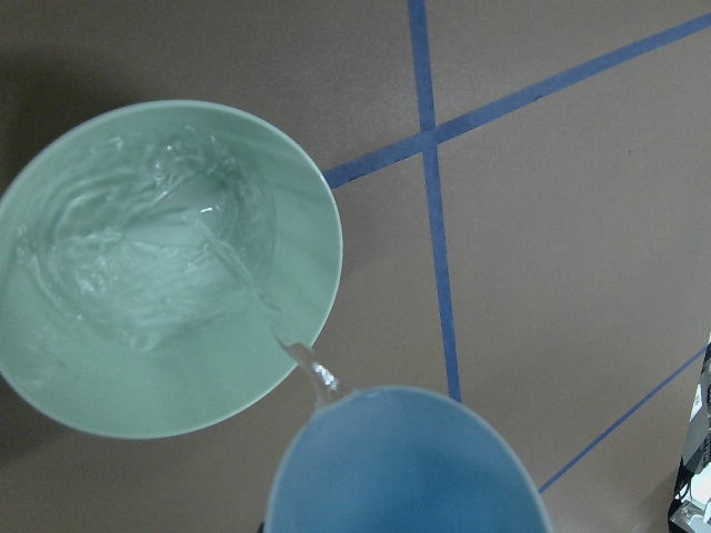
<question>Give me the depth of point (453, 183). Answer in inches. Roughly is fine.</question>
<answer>11 inches.</answer>
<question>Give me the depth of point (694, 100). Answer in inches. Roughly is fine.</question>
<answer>16 inches.</answer>
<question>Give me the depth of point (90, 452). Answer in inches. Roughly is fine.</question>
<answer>9 inches.</answer>
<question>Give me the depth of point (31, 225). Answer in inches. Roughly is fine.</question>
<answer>7 inches.</answer>
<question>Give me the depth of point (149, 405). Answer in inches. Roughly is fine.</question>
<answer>8 inches.</answer>
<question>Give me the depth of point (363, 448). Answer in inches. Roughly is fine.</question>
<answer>6 inches.</answer>
